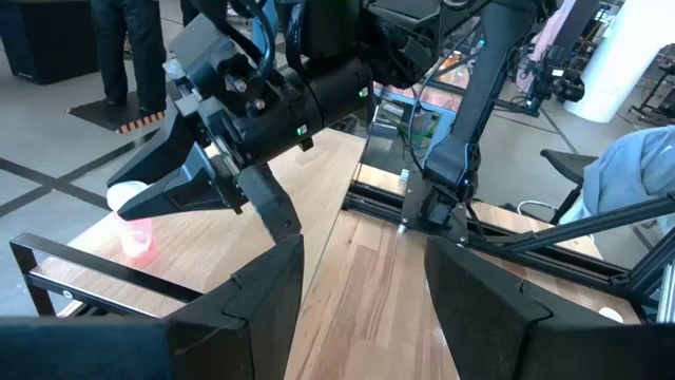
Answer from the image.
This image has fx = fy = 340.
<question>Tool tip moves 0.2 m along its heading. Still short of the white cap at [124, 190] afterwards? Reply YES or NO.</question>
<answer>NO</answer>
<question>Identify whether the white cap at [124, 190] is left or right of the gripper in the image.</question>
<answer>Left</answer>
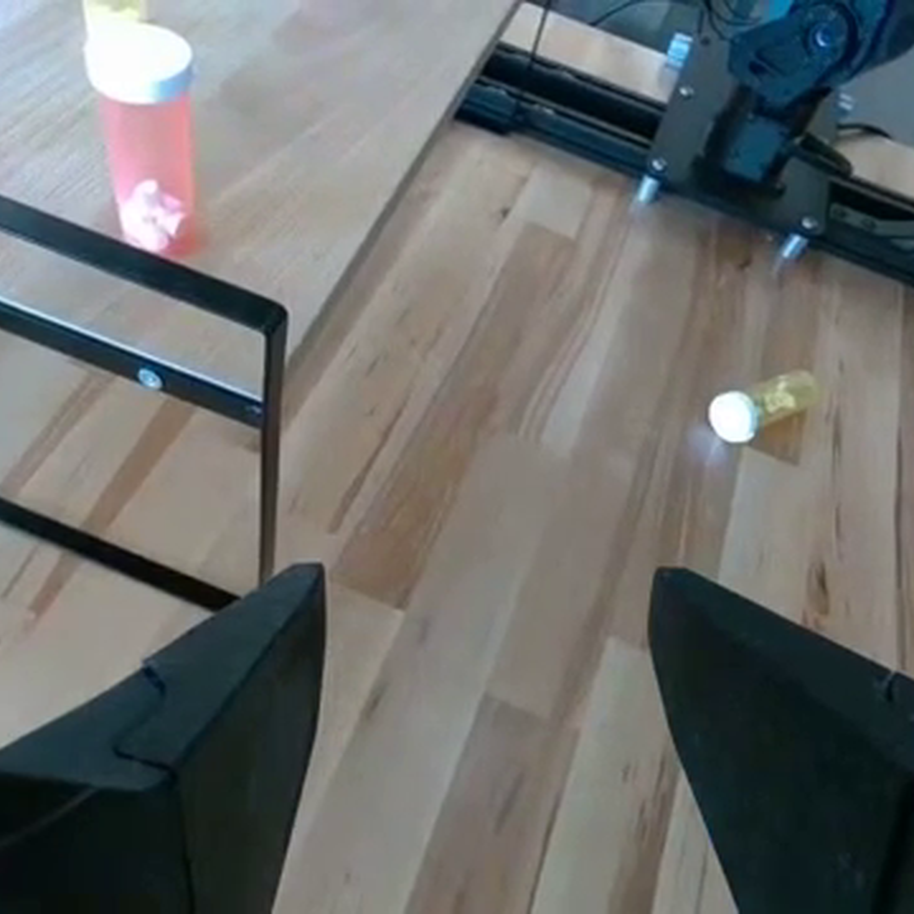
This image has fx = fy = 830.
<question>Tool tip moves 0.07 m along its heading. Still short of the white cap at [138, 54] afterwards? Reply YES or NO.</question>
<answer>YES</answer>
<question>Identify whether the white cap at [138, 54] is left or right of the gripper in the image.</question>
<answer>Left</answer>
